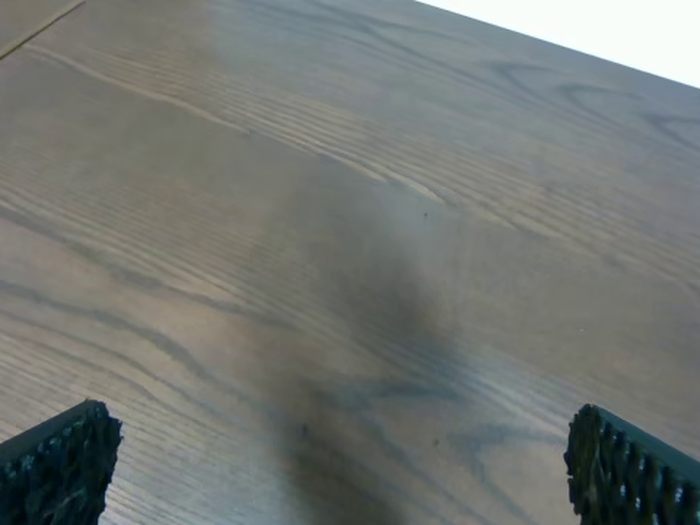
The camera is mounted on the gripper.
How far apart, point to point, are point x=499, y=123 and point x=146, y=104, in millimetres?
387
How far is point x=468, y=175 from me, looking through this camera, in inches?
19.2
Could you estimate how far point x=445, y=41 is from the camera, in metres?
0.616
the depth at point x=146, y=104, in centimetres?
49.7
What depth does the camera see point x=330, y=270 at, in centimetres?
41.0
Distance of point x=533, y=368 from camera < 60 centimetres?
yes
